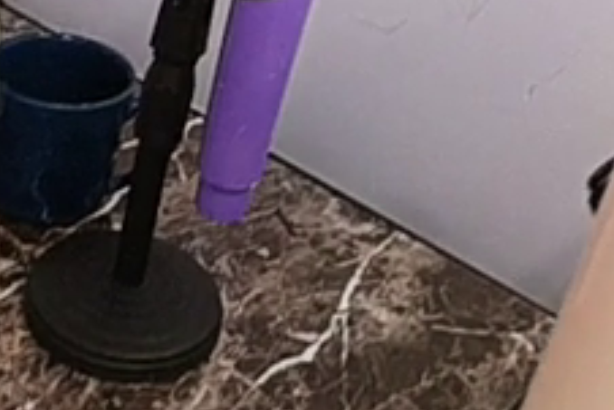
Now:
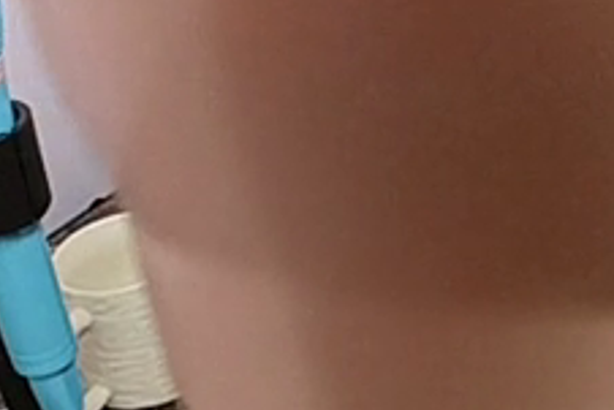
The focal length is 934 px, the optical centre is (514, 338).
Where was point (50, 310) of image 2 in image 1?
out of view
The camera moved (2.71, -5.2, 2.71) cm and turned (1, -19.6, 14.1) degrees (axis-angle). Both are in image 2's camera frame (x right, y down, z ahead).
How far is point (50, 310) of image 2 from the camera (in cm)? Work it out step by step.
Match in image 1: out of view, so can't triangulate
Estimated depth ≈ 36.0 cm
